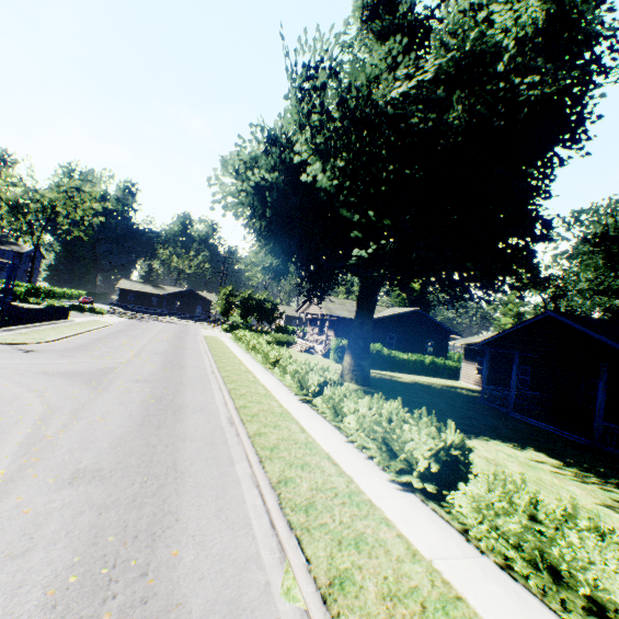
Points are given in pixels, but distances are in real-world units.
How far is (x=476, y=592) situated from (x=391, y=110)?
1193 centimetres

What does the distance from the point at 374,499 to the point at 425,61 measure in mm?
14676

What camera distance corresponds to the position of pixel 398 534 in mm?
5960

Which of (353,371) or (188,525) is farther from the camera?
(353,371)

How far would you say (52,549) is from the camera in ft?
14.3

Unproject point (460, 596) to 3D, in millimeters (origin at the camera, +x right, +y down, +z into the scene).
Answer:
(1972, 3762, 4753)

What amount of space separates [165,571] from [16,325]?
83.0ft

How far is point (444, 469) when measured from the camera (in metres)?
7.67

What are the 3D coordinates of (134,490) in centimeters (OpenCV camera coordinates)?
(-304, 313, 603)

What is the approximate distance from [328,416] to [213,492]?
23.5ft

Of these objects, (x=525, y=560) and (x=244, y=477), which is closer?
(x=525, y=560)

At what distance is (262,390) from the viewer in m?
15.3

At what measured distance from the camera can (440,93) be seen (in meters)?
12.4

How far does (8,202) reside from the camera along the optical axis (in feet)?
172

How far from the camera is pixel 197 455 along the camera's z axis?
25.9 feet

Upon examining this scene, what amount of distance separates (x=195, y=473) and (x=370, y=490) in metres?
3.61

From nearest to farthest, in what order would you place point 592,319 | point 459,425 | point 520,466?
point 520,466
point 459,425
point 592,319

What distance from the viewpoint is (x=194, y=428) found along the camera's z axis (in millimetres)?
9504

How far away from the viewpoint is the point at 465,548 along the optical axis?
5.91 metres

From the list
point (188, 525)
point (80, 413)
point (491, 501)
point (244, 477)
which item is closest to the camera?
point (188, 525)

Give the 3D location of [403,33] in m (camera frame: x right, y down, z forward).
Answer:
(4.13, -12.18, 15.39)

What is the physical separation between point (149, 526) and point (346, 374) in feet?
58.9
